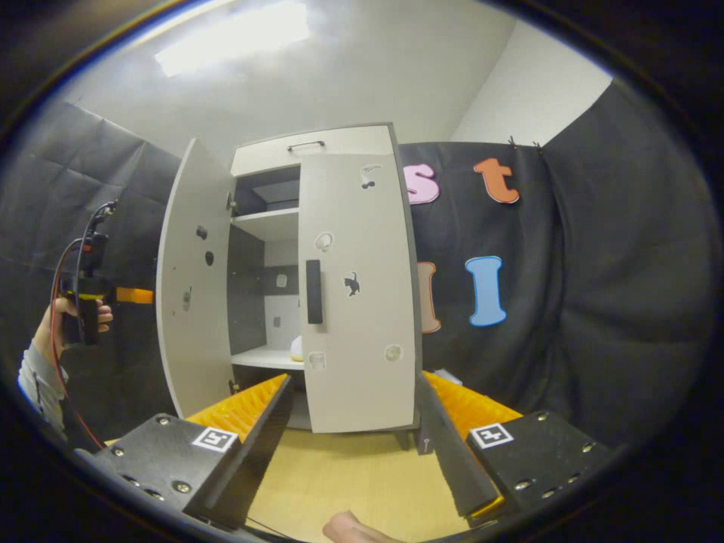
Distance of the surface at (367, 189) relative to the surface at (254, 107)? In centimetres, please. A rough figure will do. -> 189
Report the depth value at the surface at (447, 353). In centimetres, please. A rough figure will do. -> 91
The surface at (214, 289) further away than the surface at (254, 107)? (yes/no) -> No.
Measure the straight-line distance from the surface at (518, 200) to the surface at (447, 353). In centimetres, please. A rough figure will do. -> 87
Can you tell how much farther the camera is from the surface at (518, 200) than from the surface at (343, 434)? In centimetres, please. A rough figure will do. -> 35
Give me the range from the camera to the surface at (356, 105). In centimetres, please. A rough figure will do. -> 173
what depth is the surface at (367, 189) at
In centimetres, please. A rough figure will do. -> 56
